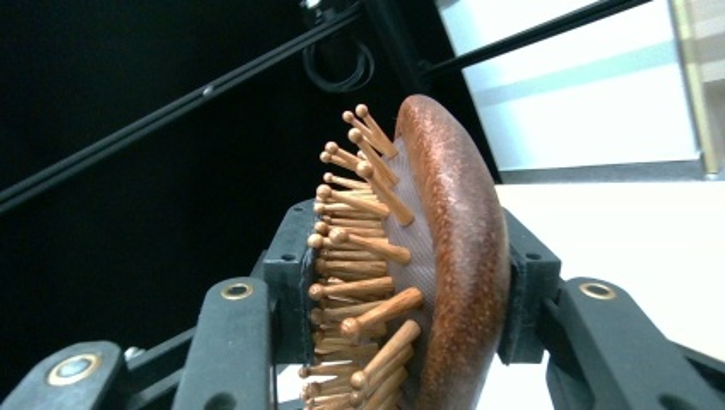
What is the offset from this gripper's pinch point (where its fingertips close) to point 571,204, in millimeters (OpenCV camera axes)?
(262, -10, 360)

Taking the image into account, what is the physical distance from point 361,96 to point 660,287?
1275 mm

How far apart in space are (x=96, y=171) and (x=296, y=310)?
1.146 metres

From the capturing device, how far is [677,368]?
2.17 inches

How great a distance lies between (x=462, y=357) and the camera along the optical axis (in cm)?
6.7

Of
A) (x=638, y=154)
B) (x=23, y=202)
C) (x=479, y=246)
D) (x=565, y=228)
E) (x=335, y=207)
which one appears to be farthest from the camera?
(x=638, y=154)

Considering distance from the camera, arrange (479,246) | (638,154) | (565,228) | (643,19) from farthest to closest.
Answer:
(638,154) → (643,19) → (565,228) → (479,246)

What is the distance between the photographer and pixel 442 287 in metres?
0.069

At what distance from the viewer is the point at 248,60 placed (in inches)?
47.95

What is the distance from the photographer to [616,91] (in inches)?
48.46

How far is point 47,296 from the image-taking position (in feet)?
3.149

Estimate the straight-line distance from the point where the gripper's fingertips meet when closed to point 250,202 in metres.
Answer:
1.192

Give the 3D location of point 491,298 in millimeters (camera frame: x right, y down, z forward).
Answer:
(23, 16, 66)

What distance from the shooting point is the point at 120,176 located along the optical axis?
3.342 ft

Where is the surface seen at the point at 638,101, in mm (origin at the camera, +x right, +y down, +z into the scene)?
(912, -342, 1206)

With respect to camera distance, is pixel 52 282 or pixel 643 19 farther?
pixel 643 19

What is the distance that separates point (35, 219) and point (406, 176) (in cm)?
117.3

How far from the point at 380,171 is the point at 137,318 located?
1.220m

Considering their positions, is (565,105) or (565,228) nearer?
(565,228)

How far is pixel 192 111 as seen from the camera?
1.111m

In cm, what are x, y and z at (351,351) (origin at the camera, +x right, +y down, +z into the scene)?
(-0.2, 3.4, 8.7)

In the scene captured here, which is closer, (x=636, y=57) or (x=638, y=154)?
(x=636, y=57)

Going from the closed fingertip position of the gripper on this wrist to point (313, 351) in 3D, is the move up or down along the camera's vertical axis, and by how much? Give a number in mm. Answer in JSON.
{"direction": "down", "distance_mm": 25}

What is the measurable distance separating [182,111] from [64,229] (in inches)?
17.12

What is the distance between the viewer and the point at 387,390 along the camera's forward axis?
8.1 cm

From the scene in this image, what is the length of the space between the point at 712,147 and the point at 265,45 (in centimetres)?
149.1

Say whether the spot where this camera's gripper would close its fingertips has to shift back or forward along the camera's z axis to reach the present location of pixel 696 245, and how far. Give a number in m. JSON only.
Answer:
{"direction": "forward", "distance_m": 0.211}
